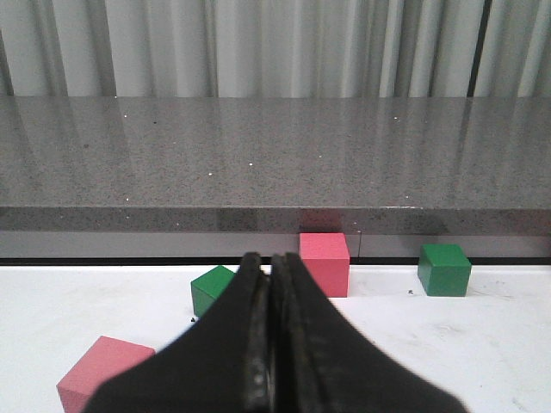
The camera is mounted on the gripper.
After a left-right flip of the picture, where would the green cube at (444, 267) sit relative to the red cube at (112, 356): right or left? left
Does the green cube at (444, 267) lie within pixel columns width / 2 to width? yes
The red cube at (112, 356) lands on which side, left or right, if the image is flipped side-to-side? right
